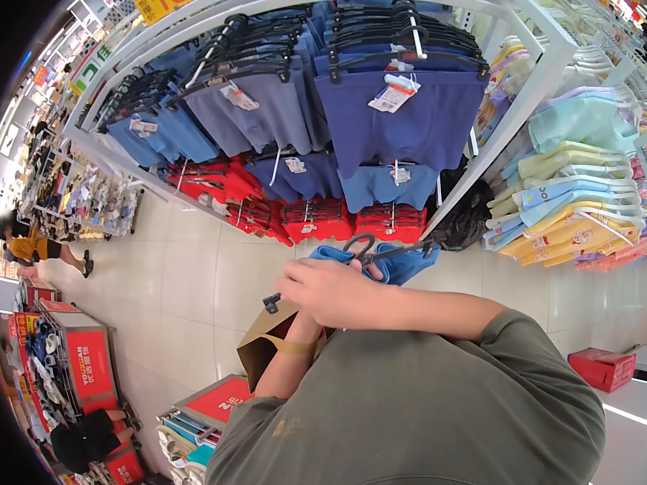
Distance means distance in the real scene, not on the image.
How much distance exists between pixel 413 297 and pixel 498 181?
48.25 inches

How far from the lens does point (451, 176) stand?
4.150 ft

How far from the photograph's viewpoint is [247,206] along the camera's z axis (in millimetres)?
1246

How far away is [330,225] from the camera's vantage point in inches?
45.80

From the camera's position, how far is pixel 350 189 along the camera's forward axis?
845mm

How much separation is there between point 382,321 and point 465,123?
1.458 feet

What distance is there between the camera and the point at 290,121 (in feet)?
1.673

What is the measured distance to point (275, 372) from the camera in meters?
0.365

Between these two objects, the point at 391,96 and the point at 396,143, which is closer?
the point at 391,96

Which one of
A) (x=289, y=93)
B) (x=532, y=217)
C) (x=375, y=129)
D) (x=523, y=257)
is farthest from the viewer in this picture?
(x=523, y=257)

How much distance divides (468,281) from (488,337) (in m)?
1.263

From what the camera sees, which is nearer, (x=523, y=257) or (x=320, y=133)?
(x=320, y=133)

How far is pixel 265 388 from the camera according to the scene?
1.181 ft

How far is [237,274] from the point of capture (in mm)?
1640

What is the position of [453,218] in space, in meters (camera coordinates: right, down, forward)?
(0.665, -0.129, 1.153)

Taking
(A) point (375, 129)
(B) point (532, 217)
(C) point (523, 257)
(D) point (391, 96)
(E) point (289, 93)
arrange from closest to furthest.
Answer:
(D) point (391, 96)
(E) point (289, 93)
(A) point (375, 129)
(B) point (532, 217)
(C) point (523, 257)

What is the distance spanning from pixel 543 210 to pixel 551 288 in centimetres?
116.1

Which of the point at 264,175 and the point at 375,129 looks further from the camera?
the point at 264,175

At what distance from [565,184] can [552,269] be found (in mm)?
1187

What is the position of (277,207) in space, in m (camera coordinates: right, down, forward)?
(-0.234, -0.172, 1.224)

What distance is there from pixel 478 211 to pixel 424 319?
3.257 feet

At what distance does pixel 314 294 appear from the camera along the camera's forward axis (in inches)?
10.22

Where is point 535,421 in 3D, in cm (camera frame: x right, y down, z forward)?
(16.4, 14.8, 10.2)
